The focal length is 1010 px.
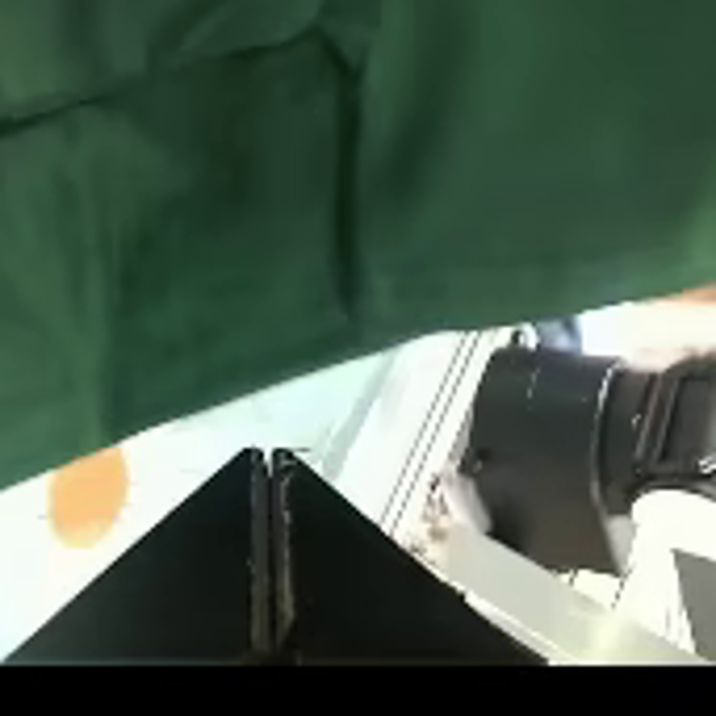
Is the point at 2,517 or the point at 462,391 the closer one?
the point at 2,517

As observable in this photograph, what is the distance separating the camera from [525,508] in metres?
0.566

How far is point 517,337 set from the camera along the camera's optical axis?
0.619m

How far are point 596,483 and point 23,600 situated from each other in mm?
326

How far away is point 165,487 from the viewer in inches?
14.17

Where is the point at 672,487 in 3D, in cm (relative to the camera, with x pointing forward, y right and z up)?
(51.2, 15.5, -6.4)

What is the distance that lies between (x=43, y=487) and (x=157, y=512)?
58 millimetres

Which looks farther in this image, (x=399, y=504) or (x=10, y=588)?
(x=399, y=504)

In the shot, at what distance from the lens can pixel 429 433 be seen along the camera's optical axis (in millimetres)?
551

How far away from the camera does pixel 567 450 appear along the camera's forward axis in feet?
1.787

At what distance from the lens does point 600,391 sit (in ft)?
1.795

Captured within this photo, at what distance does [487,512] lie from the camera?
1.911ft

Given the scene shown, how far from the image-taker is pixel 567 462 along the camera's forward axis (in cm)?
54.4

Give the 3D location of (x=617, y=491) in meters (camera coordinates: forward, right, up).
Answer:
(0.538, 0.135, -0.070)

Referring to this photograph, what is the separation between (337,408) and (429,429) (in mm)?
101

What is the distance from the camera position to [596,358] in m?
0.573

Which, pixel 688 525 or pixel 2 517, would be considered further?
pixel 688 525

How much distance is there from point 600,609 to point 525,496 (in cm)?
9.3

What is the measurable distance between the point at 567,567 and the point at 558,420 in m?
0.094

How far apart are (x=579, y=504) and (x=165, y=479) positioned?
0.266 meters

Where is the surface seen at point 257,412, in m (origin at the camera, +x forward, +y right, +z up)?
(0.409, -0.041, -0.022)
